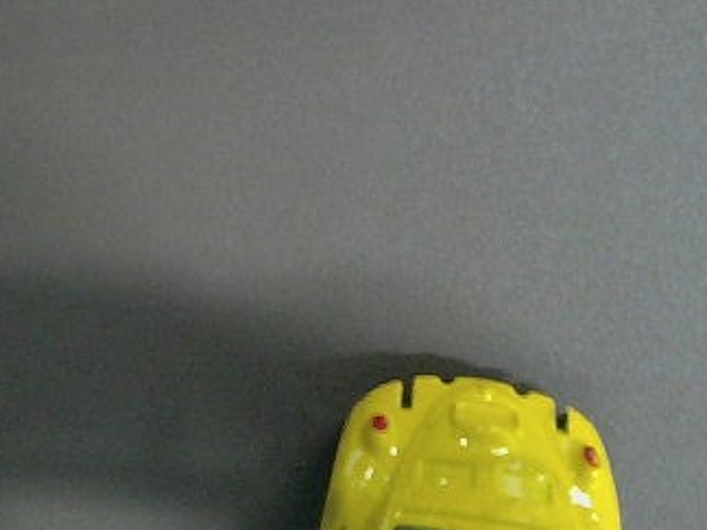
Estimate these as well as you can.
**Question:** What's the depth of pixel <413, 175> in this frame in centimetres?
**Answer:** 17.0cm

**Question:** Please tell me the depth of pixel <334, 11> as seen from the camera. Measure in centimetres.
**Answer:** 16.5cm

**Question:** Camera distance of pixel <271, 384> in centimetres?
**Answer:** 17.9cm

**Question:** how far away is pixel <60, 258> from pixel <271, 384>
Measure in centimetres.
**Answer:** 4.3cm

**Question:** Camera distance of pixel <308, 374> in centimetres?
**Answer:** 17.8cm

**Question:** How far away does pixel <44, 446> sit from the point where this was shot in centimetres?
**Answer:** 18.2cm

